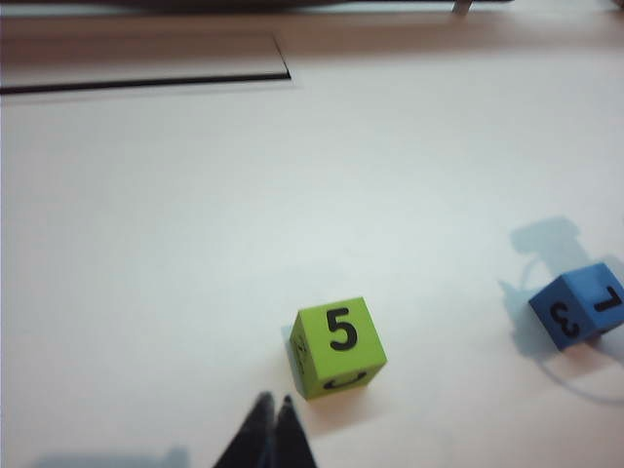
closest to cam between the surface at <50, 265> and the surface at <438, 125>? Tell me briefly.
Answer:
Should be the surface at <50, 265>.
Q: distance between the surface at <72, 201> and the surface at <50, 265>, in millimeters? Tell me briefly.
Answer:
Somewhere around 65 mm.
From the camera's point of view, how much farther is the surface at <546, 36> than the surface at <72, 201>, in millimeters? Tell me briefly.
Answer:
The surface at <546, 36> is farther by 316 mm.
